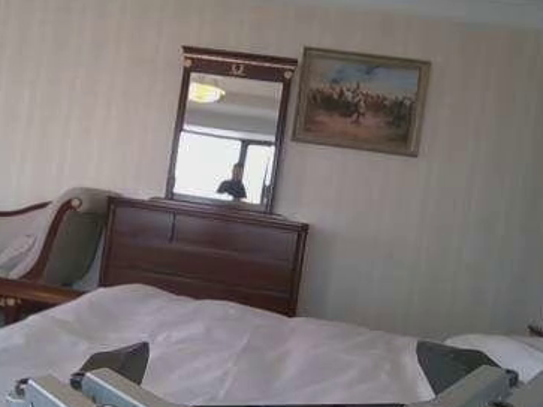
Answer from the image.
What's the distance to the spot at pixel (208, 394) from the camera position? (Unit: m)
0.95
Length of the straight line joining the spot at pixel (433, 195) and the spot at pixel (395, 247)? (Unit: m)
0.40
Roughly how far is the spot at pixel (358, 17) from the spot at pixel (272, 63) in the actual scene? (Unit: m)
0.61
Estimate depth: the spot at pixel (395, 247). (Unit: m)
3.70
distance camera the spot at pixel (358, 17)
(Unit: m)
3.74
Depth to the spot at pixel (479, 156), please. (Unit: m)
3.69
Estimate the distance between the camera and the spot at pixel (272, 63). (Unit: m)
3.70
